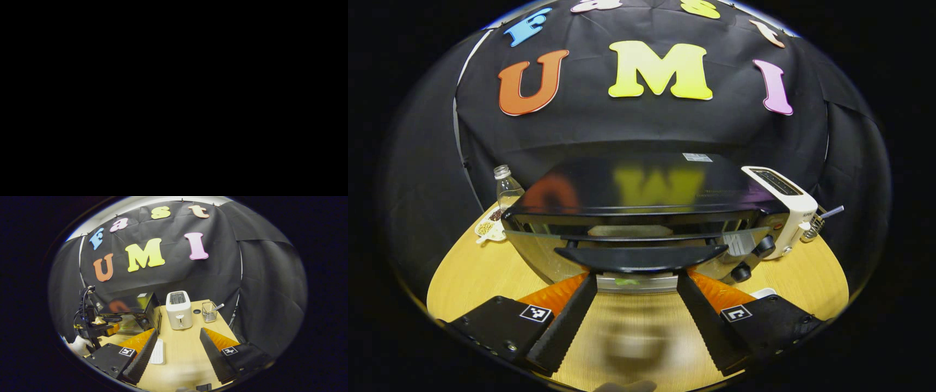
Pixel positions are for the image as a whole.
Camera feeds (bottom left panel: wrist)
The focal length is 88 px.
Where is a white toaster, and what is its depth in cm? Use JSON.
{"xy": [178, 310], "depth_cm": 38.4}
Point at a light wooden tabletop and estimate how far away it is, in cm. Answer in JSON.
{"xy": [187, 348], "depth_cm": 31.8}
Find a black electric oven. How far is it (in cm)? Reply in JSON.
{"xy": [130, 313], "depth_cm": 33.6}
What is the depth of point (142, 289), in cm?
75.8
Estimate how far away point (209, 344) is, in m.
0.088
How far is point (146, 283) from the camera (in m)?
0.738
